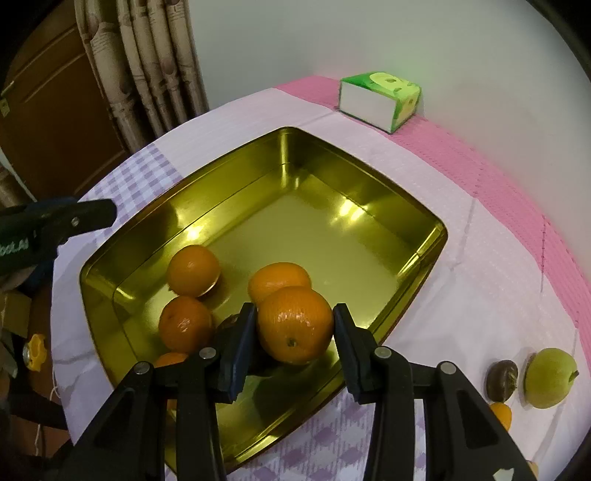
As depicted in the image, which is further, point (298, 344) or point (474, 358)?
point (474, 358)

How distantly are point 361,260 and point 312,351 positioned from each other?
3.85 inches

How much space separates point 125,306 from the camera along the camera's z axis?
15.2cm

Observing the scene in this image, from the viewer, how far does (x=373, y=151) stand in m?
0.26

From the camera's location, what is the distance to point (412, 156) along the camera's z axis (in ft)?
0.86

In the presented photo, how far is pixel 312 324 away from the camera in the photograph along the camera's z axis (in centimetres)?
10.0

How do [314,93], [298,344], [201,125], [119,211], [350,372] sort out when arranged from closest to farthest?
[350,372], [298,344], [119,211], [201,125], [314,93]

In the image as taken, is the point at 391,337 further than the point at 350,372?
Yes

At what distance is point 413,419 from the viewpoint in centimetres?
4.2

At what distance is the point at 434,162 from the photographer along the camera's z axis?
10.17 inches

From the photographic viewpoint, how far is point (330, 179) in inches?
8.35

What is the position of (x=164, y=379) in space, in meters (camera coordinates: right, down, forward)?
(-0.049, 0.051, 0.062)

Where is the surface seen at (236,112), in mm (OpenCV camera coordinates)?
(-94, -207, 319)

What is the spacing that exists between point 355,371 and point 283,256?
0.392 ft

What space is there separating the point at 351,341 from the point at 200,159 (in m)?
0.26

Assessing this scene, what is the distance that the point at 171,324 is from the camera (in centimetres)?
12.0

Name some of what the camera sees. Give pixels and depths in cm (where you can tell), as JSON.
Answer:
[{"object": "brown fruit", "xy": [501, 381]}, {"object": "green apple", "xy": [550, 377]}, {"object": "gold metal tray", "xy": [425, 236], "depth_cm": 16.0}, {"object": "loose orange", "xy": [501, 415]}, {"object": "green tissue box", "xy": [380, 100], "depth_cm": 25.9}]

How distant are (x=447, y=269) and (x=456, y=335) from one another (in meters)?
0.06
